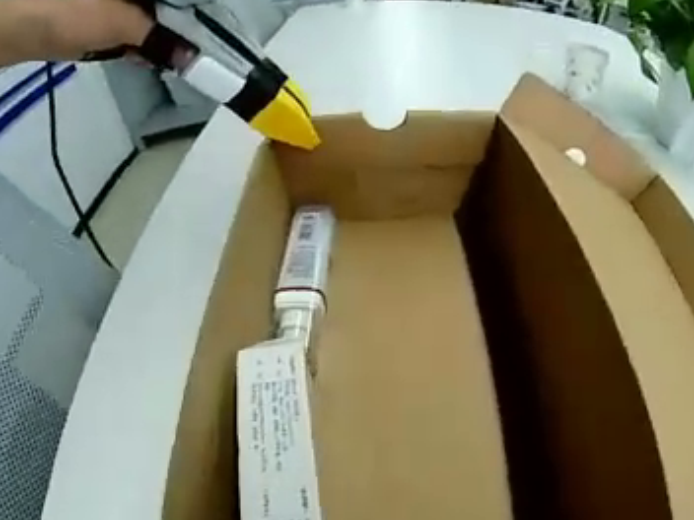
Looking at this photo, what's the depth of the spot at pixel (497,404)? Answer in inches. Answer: I'd estimate 7.9 inches.
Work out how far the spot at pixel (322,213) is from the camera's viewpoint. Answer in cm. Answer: Somewhere near 28.3 centimetres.
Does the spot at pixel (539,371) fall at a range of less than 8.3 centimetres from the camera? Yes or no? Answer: No
